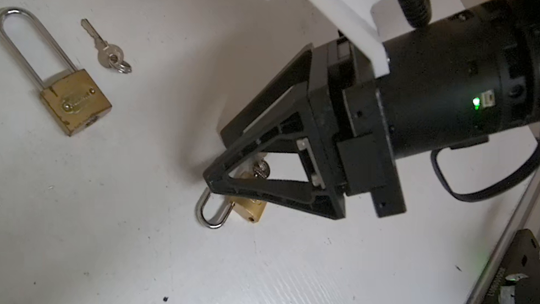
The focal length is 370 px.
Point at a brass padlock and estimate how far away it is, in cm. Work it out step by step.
Location: (76, 102)
Endpoints: (8, 7), (92, 123)
Apparent span = √((92 - 8)² + (123 - 7)²) = 143 px
True span ≈ 8.0 cm
Distance = focal length · true span / apparent span = 370 · 8.0 / 143 = 20.7 cm
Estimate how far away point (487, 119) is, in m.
0.160
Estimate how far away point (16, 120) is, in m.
0.200
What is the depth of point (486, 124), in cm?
16.2
